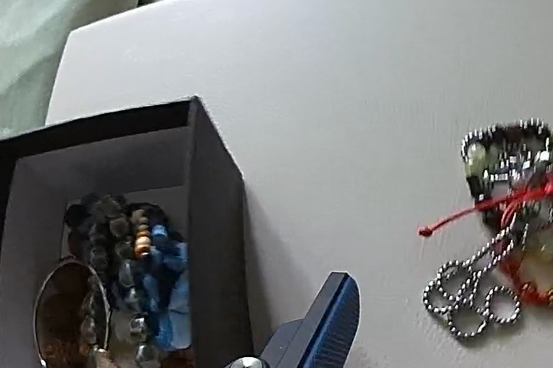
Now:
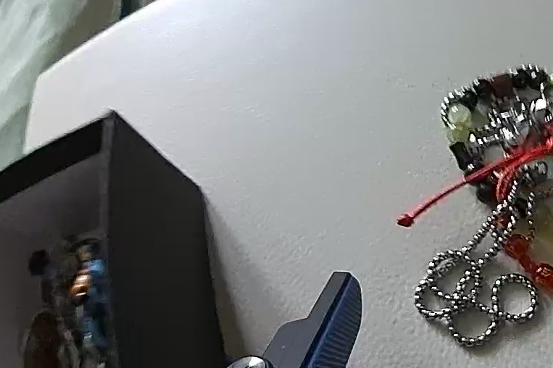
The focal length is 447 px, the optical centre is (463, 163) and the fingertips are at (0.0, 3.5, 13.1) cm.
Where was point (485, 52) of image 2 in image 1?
[502, 102]
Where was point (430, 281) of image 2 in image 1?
[438, 283]
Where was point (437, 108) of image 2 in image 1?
[458, 143]
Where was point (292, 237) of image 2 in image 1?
[322, 231]
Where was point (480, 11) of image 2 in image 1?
[500, 65]
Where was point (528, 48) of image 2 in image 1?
[535, 102]
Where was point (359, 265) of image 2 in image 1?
[378, 262]
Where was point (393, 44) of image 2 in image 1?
[424, 80]
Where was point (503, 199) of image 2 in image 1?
[505, 227]
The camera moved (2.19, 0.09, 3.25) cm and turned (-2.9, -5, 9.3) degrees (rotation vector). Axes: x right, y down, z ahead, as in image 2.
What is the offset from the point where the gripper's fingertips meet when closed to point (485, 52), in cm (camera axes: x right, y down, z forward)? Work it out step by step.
Same point in image 1: (502, 102)
Lens distortion: small
Corrected for the turn = (502, 102) rotated by (2.9, 5, -9.3) degrees = (530, 69)
Shift in x = 530 - 485 = 45 px
Pixels from centre = 530 - 463 = 67 px
Depth = (focal length * move right - pixels from centre * move ahead) / shift = (447 * 2.19 - 67 * 3.25) / 45 = (978.93 - 217.75) / 45 = 761.18 / 45 = 16.9 cm
Right of the camera = (x - centre x) * depth / focal length = (485 - 463) * 16.9 / 447 = 0.8 cm
Down from the camera = (y - centre y) * depth / focal length = (52 - 163) * 16.9 / 447 = -4.2 cm
From the fingertips = (right, down, depth) - fingertips = (0.8, -4.2, 16.9) - (0.0, 3.5, 13.1) = (0.8, -7.7, 3.8) cm
Is that point where the fingertips would close? no
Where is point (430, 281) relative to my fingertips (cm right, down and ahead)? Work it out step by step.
Same point in image 1: (438, 283)
Lens distortion: small
Corrected for the turn = (438, 283) rotated by (2.9, 5, -9.3) degrees = (495, 258)
Shift in x = 495 - 430 = 65 px
Pixels from centre = 495 - 463 = 32 px
Depth = (focal length * move right - pixels from centre * move ahead) / shift = (447 * 2.19 - 32 * 3.25) / 65 = (978.93 - 104) / 65 = 874.93 / 65 = 13.5 cm
Right of the camera = (x - centre x) * depth / focal length = (430 - 463) * 13.5 / 447 = -1.0 cm
Down from the camera = (y - centre y) * depth / focal length = (281 - 163) * 13.5 / 447 = 3.6 cm
From the fingertips = (right, down, depth) - fingertips = (-1.0, 3.6, 13.5) - (0.0, 3.5, 13.1) = (-1.0, 0.1, 0.4) cm
Is that point where the fingertips would close? yes
